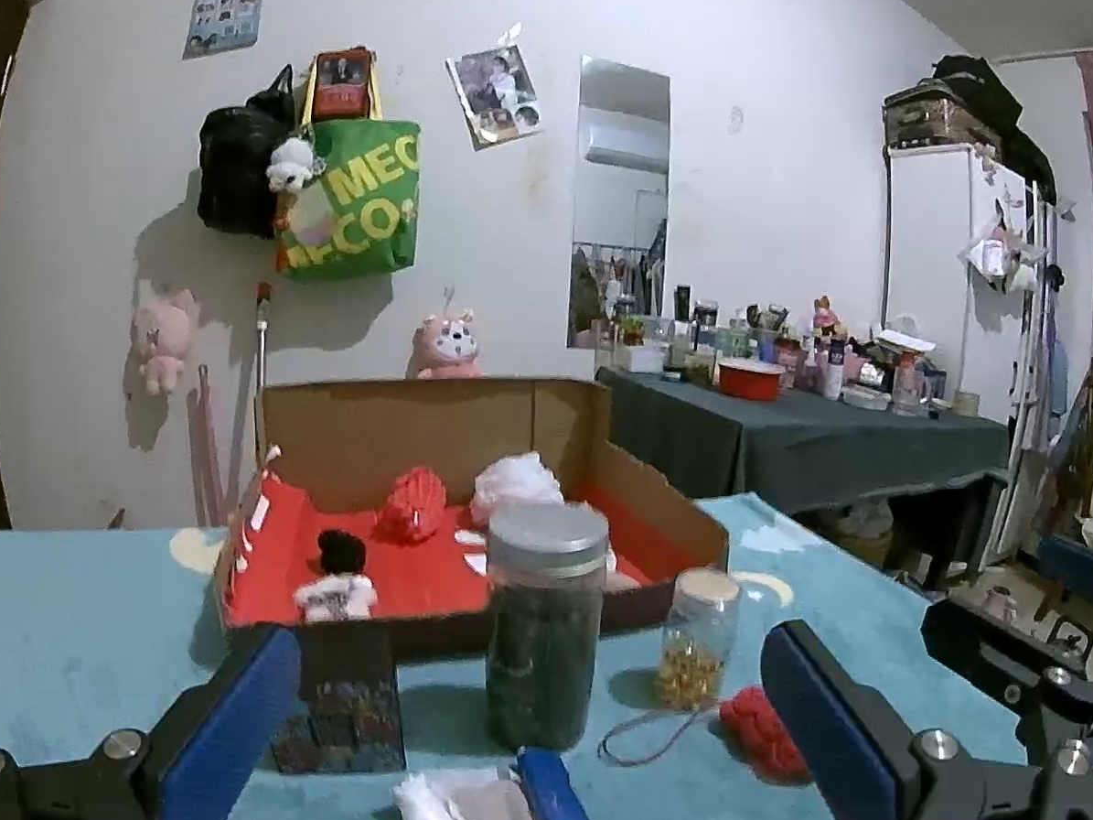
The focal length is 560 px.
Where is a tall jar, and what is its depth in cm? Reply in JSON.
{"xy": [545, 550], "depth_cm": 23.3}
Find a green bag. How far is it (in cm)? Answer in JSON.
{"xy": [368, 187], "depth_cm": 107.3}
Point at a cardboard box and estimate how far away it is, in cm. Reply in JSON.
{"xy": [347, 438], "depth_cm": 53.5}
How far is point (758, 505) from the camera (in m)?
0.62
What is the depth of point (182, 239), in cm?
113.7
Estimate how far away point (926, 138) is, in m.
1.39
